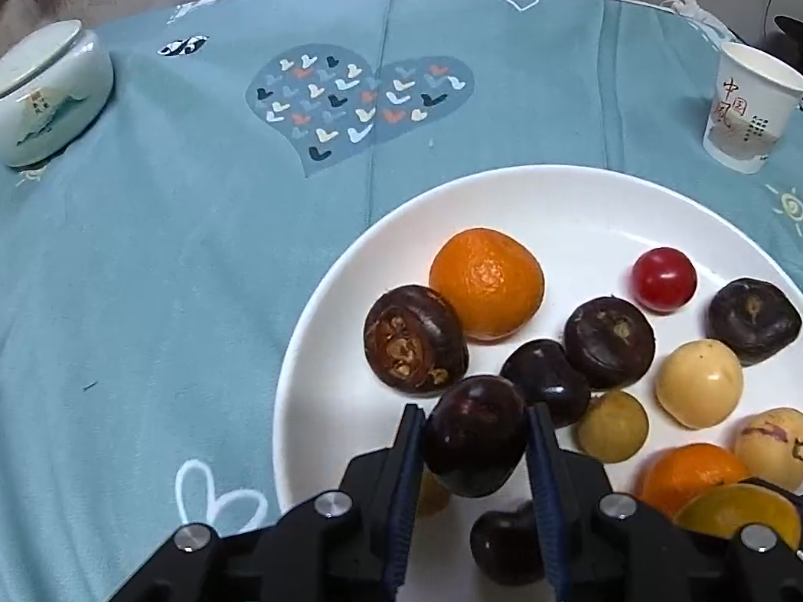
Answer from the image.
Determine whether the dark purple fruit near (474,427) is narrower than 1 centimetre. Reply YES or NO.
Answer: NO
